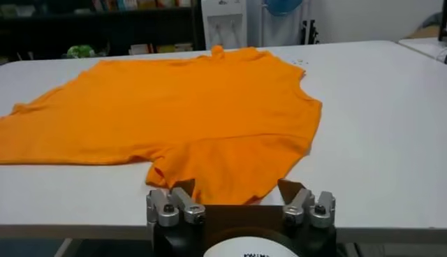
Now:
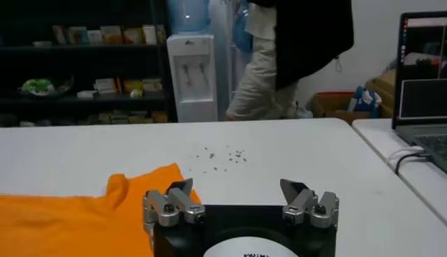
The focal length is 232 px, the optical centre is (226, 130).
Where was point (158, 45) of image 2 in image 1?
[191, 7]
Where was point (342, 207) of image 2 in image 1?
[400, 80]
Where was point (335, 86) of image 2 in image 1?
hidden
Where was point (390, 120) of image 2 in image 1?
[436, 37]
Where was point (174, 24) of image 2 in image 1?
out of view
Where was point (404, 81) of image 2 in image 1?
out of view
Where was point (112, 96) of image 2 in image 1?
hidden
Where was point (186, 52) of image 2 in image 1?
[219, 11]
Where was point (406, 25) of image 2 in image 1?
out of view
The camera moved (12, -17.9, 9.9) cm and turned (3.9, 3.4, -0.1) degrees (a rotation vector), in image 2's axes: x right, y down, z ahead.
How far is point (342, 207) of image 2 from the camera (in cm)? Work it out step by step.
In image 1: (400, 80)
Lens distortion: small
With the camera's turn undone = (400, 80) rotated by (-3.9, -3.4, 0.1) degrees = (378, 98)
Shift in y = 98 − 207 = -109 px
Pixels from centre = 98 − 130 = -32 px
Depth = (focal length × move down − pixels from centre × move ahead) ÷ shift = (232 × (-17.9) − (-32) × 9.9) ÷ (-109) = (-4152.8 − (-316.8)) ÷ (-109) = -3836 ÷ (-109) = 35.2 cm
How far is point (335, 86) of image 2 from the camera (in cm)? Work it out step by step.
In image 1: hidden, so can't triangulate
Depth ≈ 191.8 cm
